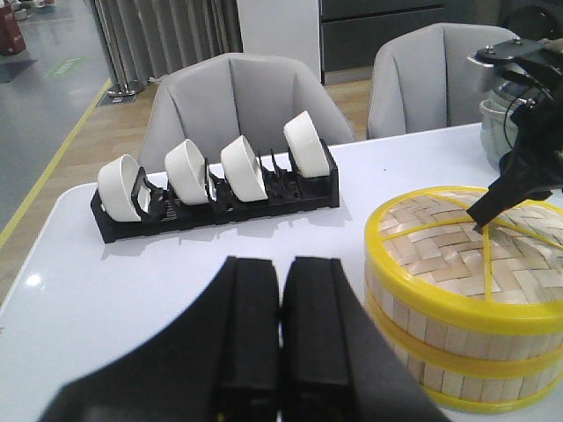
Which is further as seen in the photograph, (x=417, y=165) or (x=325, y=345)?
(x=417, y=165)

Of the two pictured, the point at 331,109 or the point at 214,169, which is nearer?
the point at 214,169

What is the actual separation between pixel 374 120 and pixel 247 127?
30.4 cm

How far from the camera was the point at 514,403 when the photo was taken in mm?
421

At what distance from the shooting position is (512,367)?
389 millimetres

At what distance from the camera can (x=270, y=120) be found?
103.8cm

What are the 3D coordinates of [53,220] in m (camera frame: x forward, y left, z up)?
(0.796, 0.419, -0.053)

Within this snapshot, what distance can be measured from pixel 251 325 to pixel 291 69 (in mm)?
983

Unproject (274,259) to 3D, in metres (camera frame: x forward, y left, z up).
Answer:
(0.651, 0.011, -0.103)

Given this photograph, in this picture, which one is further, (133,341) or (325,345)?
(133,341)

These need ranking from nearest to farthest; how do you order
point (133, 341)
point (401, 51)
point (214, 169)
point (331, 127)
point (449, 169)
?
point (133, 341), point (449, 169), point (214, 169), point (331, 127), point (401, 51)

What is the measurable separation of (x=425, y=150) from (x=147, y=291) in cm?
59.9

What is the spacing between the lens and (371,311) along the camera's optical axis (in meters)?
0.477

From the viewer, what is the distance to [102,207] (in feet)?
2.299

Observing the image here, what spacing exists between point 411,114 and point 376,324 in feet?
2.457

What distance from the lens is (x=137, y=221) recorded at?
0.716 meters

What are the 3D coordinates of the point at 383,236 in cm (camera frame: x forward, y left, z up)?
(44.2, -10.4, -4.6)

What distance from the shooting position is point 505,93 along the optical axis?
735mm

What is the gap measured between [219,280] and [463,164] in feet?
2.676

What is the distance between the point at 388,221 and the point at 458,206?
72mm

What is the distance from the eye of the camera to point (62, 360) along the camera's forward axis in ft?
1.745

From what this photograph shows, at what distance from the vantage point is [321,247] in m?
0.664

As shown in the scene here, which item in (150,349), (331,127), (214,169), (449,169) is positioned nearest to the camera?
(150,349)
